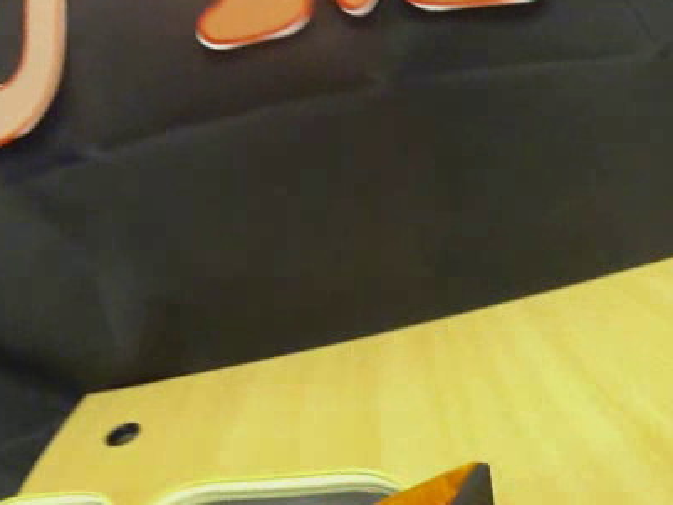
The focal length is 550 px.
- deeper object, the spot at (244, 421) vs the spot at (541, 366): the spot at (244, 421)
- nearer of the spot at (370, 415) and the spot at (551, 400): the spot at (551, 400)
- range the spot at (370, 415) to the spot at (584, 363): 0.212 metres
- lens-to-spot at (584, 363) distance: 0.438 metres
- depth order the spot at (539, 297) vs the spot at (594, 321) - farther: the spot at (539, 297)
